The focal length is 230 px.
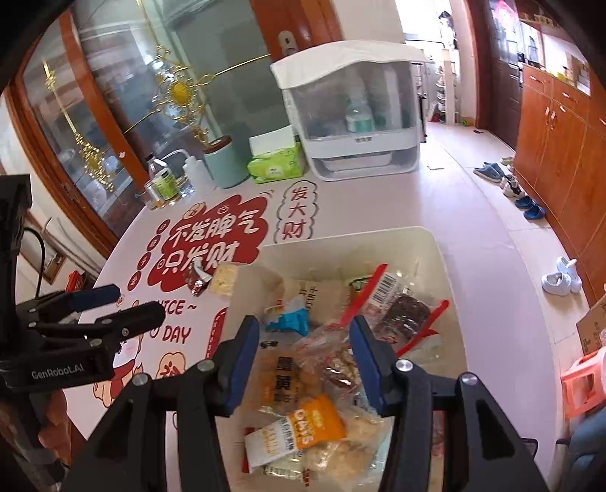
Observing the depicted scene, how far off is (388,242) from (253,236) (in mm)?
277

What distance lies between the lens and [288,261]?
312 mm

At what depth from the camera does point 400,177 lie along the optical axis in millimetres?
457

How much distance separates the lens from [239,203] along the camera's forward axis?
1.824 ft

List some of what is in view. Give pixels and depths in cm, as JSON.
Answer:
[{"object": "orange oat pack", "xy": [314, 423], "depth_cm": 17.1}, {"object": "bin", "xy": [341, 240], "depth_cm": 27.6}]

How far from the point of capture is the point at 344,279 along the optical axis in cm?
32.4

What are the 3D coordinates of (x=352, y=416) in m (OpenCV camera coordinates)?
(0.045, 0.144, 0.174)

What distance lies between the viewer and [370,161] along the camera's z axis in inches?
17.89

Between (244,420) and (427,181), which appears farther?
(427,181)

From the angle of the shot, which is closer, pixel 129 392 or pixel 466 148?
pixel 129 392

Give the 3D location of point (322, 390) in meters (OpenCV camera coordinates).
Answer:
(0.019, 0.135, 0.213)

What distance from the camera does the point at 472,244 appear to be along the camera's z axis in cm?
30.7

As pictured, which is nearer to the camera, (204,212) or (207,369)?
(207,369)

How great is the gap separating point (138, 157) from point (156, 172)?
16.6 centimetres

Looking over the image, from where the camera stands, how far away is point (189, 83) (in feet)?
1.524

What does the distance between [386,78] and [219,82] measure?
0.458 m

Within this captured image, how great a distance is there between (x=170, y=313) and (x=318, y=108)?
19.32 inches

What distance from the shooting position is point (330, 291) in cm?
29.8
